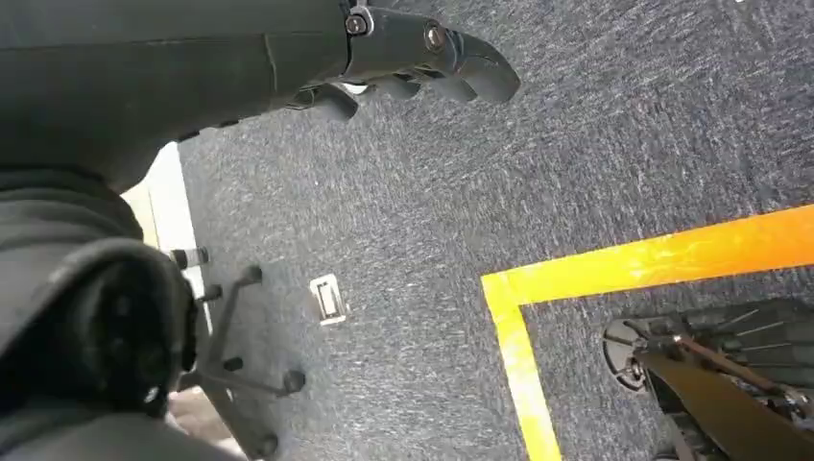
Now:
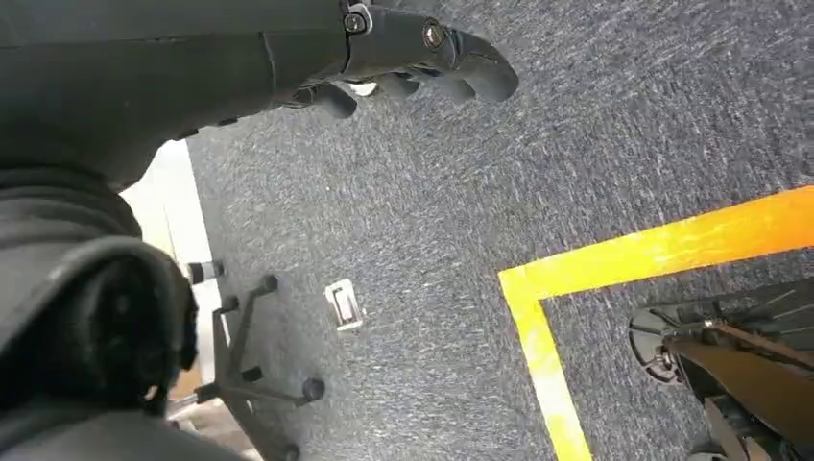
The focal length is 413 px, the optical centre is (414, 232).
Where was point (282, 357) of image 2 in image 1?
[264, 348]
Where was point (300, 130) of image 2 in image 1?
[291, 123]
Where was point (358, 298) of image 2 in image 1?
[342, 293]
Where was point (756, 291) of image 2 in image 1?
[723, 309]
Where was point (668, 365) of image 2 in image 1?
[637, 375]
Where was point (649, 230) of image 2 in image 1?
[627, 245]
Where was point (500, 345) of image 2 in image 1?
[479, 347]
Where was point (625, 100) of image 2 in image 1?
[611, 117]
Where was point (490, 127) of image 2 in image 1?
[480, 133]
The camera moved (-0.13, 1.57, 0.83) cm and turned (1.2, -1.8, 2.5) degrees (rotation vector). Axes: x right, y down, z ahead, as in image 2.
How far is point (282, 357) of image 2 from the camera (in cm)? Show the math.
In image 1: (264, 348)
Lens distortion: small
Corrected for the turn = (264, 348) rotated by (-1.2, 1.8, -2.5) degrees = (283, 362)
Parallax in y = 362 - 357 = 5 px, too small to triangulate
Estimated depth ≈ 108.6 cm
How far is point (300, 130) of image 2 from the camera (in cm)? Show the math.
In image 1: (291, 123)
Lens distortion: small
Corrected for the turn = (291, 123) rotated by (-1.2, 1.8, -2.5) degrees = (301, 138)
Parallax in y = 138 - 130 = 8 px, too small to triangulate
Estimated depth ≈ 88.1 cm
